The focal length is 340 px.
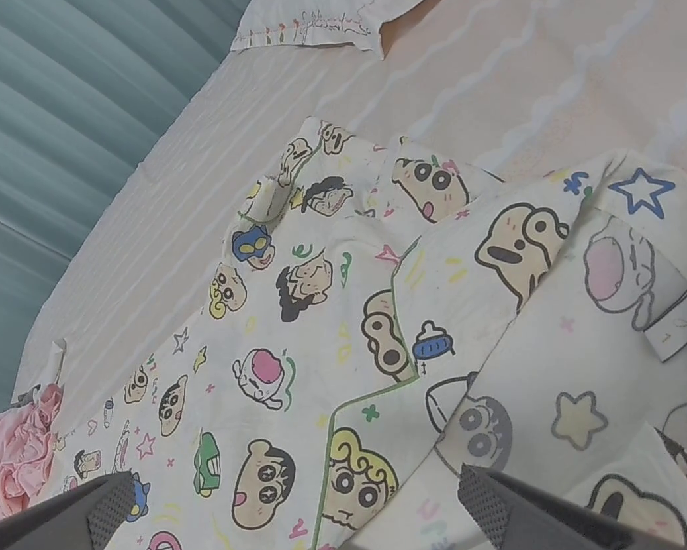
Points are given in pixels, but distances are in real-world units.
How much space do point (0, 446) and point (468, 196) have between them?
31.59 inches

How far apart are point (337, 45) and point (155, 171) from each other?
0.587 m

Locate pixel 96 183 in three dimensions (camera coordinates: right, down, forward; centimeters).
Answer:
(-105.2, -42.4, 122.9)

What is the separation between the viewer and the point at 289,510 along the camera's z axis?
0.157 meters

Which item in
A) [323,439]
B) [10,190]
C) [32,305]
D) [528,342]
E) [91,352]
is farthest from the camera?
[32,305]

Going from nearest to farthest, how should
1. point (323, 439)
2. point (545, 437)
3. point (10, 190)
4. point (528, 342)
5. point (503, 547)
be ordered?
point (503, 547), point (545, 437), point (528, 342), point (323, 439), point (10, 190)

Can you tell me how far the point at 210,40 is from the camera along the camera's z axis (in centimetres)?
119.8

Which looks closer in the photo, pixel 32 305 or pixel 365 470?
pixel 365 470

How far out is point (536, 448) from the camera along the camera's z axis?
0.112m

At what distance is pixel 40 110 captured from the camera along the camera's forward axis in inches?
37.90

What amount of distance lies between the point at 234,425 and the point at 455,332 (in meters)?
0.151

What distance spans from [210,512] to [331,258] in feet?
0.605

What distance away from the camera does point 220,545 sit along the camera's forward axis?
156mm

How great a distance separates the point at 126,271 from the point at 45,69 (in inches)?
45.24

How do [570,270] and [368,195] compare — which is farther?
[368,195]

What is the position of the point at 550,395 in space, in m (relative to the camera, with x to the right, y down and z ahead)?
(0.083, 0.045, 0.122)

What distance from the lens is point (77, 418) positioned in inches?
15.14

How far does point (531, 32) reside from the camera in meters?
0.237

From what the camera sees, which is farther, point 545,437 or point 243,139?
point 243,139

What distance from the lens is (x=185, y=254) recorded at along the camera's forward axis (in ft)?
1.295

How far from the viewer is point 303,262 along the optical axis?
24.4cm

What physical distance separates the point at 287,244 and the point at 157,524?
0.246 m

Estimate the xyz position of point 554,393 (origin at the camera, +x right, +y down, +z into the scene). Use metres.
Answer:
(0.085, 0.044, 0.121)
